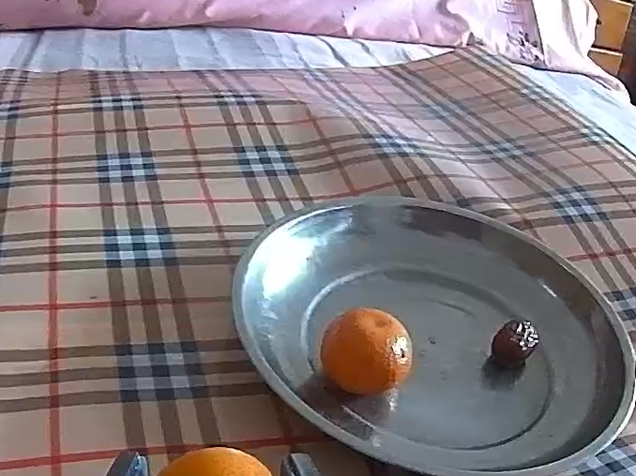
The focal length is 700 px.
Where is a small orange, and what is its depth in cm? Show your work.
Location: (366, 353)
Edge pixels: (320, 351), (413, 351)
Apparent size = 413 - 320 = 93 px
True size ≈ 4.3 cm
Distance from the camera = focal length * true size / apparent size = 700 * 4.3 / 93 = 32.4 cm
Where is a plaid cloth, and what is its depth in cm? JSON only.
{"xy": [27, 247], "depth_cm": 38.8}
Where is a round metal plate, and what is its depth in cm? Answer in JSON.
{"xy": [445, 269], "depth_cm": 40.1}
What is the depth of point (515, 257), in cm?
39.2
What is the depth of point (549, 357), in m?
0.349
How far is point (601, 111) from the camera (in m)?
0.833
